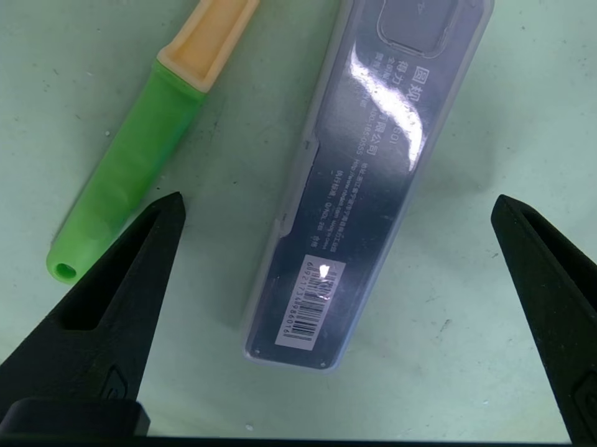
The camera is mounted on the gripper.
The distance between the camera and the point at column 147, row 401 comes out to 153 millimeters.
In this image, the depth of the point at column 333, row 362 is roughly 133 millimeters.
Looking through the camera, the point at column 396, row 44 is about 98 millimeters away.
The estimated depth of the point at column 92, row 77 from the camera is 109 millimeters.
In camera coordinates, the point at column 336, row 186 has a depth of 109 millimeters.
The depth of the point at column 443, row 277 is 142 millimeters.
